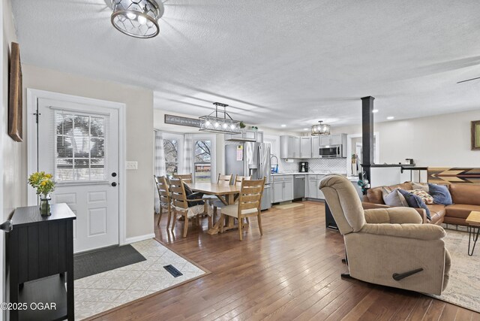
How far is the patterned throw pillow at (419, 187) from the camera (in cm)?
440.4
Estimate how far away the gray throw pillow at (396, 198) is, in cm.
332.2
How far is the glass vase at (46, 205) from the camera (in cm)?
166.5
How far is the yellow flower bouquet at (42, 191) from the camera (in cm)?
176.0
